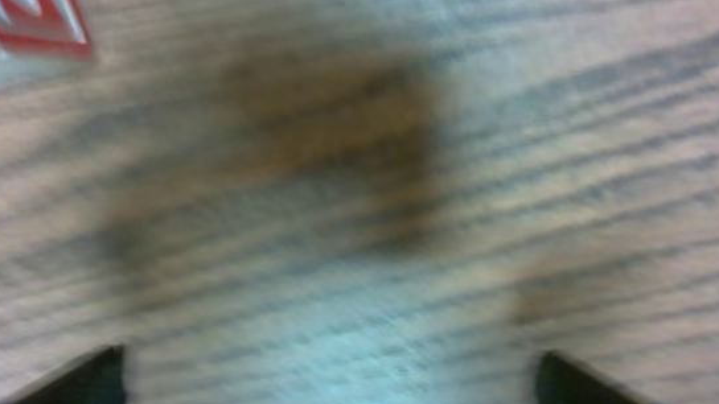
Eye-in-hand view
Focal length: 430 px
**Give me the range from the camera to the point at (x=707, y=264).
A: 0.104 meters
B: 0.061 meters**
A

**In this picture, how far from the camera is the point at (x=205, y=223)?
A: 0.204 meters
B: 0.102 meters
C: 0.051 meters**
B

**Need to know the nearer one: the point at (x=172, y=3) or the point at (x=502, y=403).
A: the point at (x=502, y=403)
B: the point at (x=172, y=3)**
B

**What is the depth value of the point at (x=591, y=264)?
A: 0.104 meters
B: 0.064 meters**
A

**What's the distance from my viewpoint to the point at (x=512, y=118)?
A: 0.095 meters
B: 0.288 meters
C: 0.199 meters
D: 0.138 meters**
A

